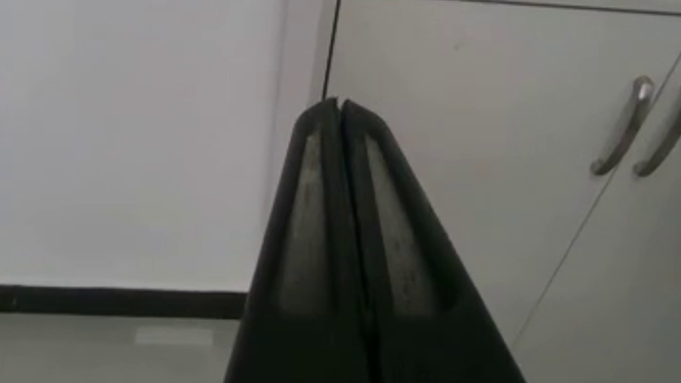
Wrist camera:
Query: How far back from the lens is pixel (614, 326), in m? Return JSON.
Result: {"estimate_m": 0.743}
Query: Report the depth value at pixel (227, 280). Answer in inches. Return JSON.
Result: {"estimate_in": 41.6}
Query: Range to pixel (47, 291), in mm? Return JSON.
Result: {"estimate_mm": 1002}
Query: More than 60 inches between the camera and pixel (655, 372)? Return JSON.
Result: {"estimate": false}
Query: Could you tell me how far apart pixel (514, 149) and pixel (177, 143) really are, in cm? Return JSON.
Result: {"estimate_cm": 48.6}
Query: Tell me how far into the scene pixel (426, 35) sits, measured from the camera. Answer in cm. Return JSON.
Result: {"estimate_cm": 43.9}
